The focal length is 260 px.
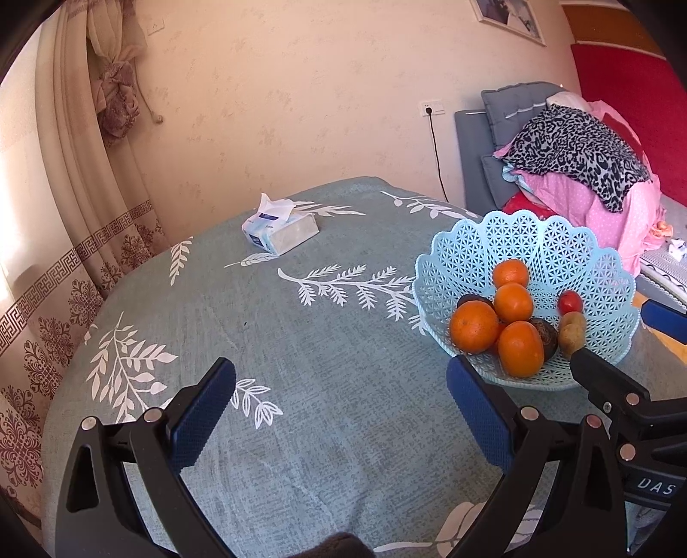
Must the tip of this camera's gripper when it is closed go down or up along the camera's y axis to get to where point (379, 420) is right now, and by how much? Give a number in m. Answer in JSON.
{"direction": "down", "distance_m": 0.065}

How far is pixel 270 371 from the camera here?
0.238 meters

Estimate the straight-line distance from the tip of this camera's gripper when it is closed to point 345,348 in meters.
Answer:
0.114

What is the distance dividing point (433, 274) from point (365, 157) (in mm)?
1167

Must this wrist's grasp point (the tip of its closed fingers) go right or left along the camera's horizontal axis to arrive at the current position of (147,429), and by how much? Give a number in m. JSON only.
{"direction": "left", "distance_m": 0.057}

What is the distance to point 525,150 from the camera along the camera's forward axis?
104.6cm

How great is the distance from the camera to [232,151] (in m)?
1.003

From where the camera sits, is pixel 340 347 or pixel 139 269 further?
pixel 139 269

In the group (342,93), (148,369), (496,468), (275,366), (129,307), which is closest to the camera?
(496,468)

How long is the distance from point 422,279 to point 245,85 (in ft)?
3.926

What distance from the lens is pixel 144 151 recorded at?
83.3cm

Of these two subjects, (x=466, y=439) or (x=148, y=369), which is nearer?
(x=466, y=439)

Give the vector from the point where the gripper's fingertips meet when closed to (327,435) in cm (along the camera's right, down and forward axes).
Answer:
(-1.0, 7.7, 4.1)

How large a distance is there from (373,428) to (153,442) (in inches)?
6.09

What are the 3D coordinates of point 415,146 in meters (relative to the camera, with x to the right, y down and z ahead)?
(0.410, -0.755, 1.276)

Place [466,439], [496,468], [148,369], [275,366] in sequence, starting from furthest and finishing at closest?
[148,369] > [275,366] > [466,439] > [496,468]

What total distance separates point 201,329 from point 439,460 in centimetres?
31.0

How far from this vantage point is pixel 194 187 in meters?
1.008

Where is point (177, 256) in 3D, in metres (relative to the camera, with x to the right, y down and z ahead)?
(-0.372, -0.062, 0.518)

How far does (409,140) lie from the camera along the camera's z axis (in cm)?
125.0

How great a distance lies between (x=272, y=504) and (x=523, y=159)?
1.605 m

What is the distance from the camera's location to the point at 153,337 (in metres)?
0.320

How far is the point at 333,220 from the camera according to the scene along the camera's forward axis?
48.2 cm

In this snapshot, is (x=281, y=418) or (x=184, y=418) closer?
(x=184, y=418)

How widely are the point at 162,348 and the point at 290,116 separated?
1.112 m

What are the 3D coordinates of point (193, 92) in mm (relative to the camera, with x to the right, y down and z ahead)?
(-651, -841, 799)

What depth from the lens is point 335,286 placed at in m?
0.321
